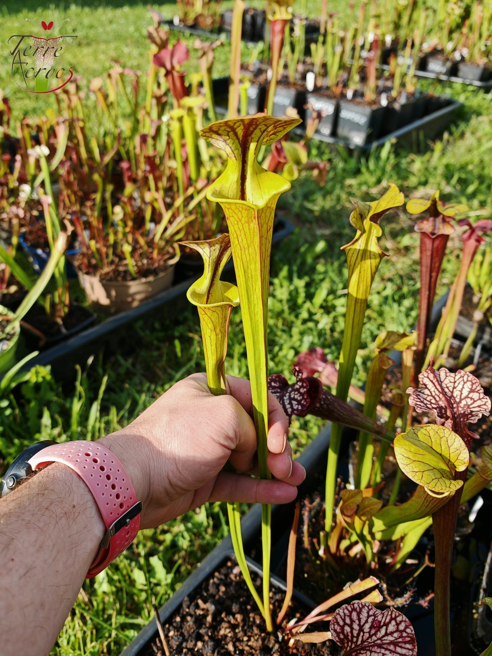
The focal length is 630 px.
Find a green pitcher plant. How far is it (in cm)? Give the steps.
Pixel: (252, 260)
Edges: (244, 118), (271, 629)
Size in pixels = sqrt((271 - 244)**2 + (629 - 118)**2) = 512 px
Physical size ~ 35.0 cm
Depth = focal length * physical size / size in pixels = 630 * 35.0 / 512 = 43.1 cm
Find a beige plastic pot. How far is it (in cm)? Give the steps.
Pixel: (123, 290)
Edges: (86, 296), (172, 283)
Size in pixels = sqrt((172 - 86)**2 + (296 - 283)**2) = 87 px
Physical size ~ 14.3 cm
Depth = focal length * physical size / size in pixels = 630 * 14.3 / 87 = 103.6 cm
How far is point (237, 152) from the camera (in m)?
0.42
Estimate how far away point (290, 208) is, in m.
1.43
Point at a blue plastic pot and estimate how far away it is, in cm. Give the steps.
Pixel: (44, 257)
Edges: (19, 242), (76, 272)
Size in pixels = sqrt((76 - 19)**2 + (272 - 242)**2) = 64 px
Physical size ~ 11.2 cm
Depth = focal length * physical size / size in pixels = 630 * 11.2 / 64 = 110.2 cm
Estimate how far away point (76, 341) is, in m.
0.93
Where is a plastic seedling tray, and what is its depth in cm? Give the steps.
Pixel: (125, 319)
Edges: (21, 370), (292, 226)
Size in pixels = sqrt((292 - 21)**2 + (370 - 226)**2) = 307 px
Physical size ~ 47.1 cm
Depth = focal length * physical size / size in pixels = 630 * 47.1 / 307 = 96.7 cm
